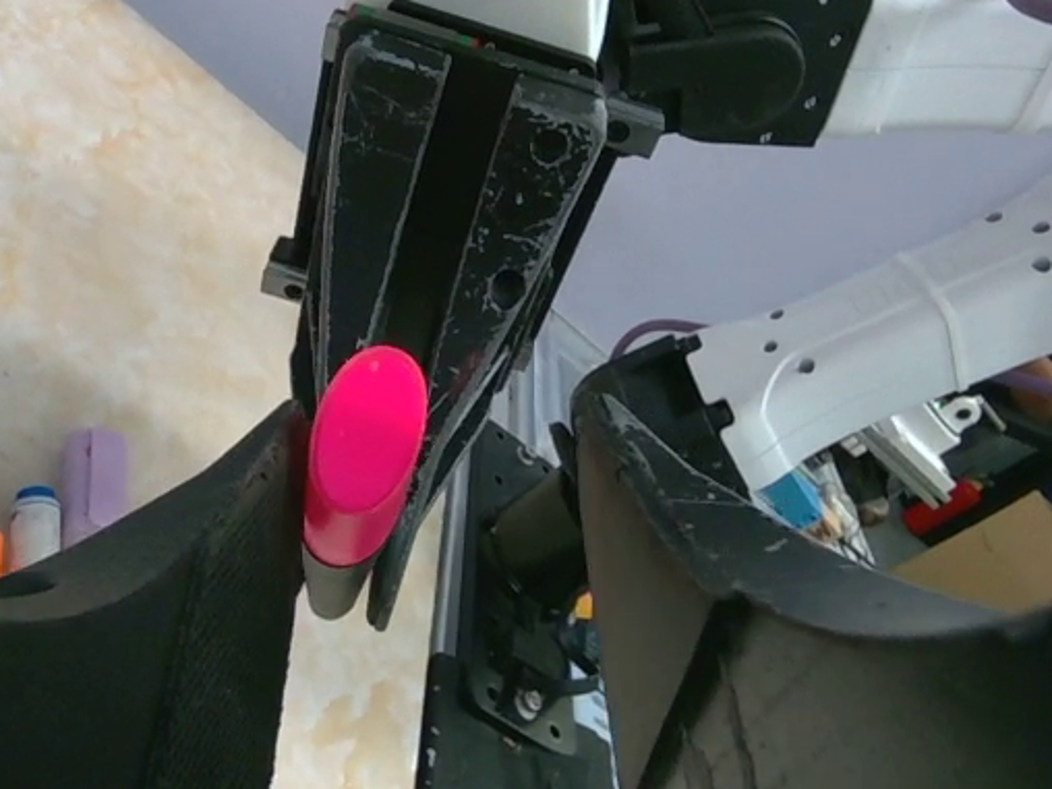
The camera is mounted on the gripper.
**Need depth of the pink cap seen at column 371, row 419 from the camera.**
13 centimetres.

